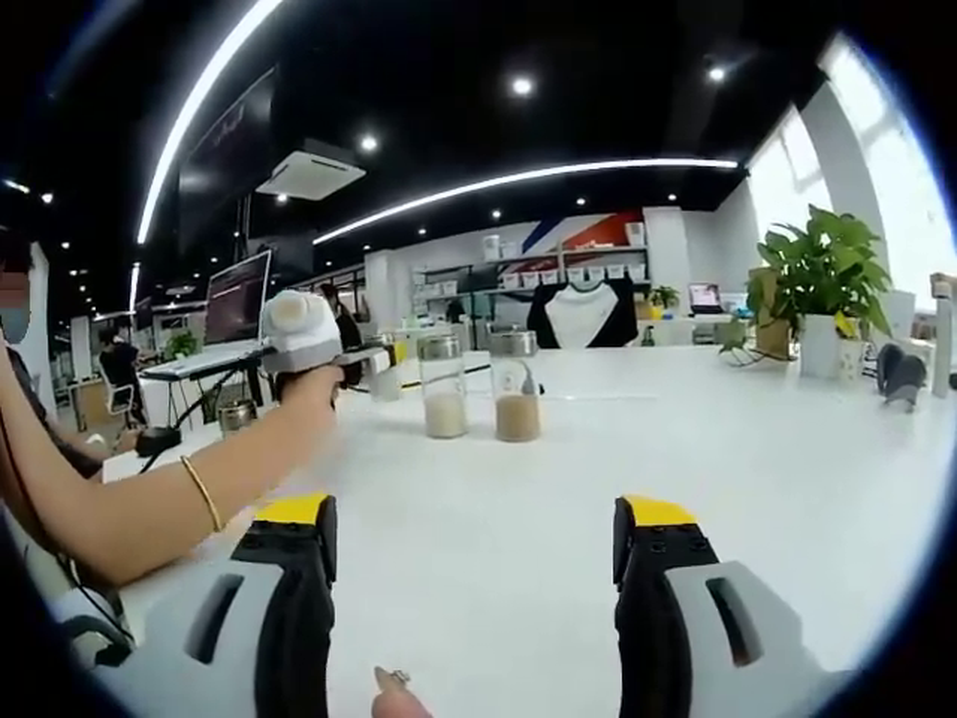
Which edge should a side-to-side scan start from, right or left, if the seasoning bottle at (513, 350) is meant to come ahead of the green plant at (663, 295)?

left

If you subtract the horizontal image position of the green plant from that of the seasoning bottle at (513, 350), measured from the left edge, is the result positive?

no

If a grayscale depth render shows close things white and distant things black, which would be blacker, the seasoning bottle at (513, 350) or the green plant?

the green plant

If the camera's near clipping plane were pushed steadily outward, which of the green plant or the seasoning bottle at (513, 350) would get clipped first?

the seasoning bottle

